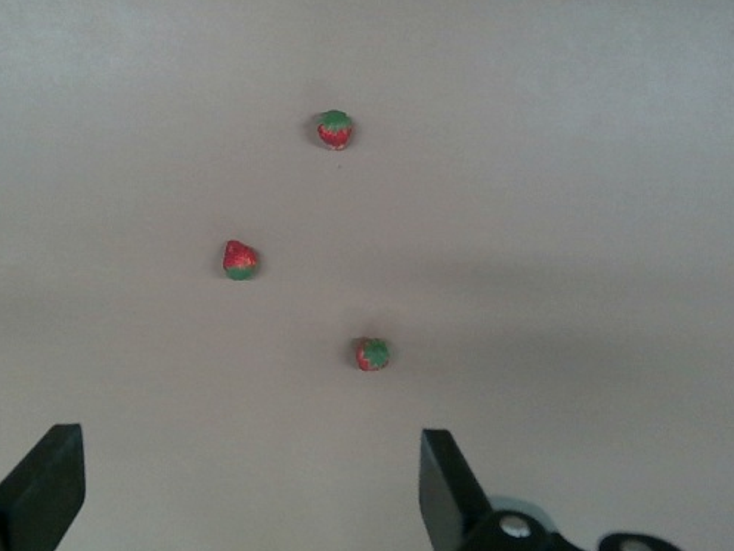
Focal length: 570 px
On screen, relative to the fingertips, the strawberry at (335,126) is higher.
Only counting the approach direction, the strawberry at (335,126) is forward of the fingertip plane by 37 cm.
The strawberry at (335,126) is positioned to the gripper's right.
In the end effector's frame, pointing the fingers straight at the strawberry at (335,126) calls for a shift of 5 cm right and 11 cm up.
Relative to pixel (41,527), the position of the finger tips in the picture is higher.
